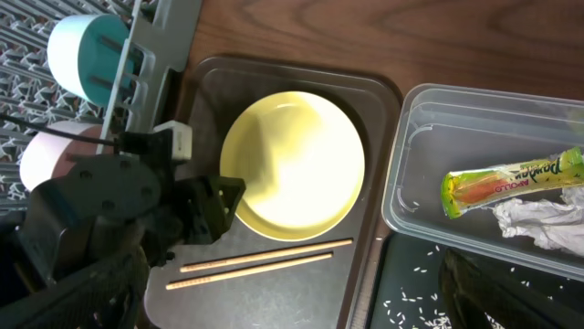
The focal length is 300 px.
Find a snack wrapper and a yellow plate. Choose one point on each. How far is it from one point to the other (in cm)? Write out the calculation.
Snack wrapper: at (473, 187), depth ≈ 30.6 cm
Yellow plate: at (293, 150), depth ≈ 38.9 cm
Gap in the image plane ≈ 19.1 cm
Depth gap = 38.9 − 30.6 = 8.3 cm
Distance = √(gap in the image plane² + depth gap²) = √(19.1² + 8.3²) = 20.8 cm
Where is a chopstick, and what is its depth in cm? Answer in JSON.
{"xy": [276, 265], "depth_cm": 38.2}
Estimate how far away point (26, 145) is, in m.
0.500
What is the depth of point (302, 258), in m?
0.374
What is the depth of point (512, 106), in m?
0.321
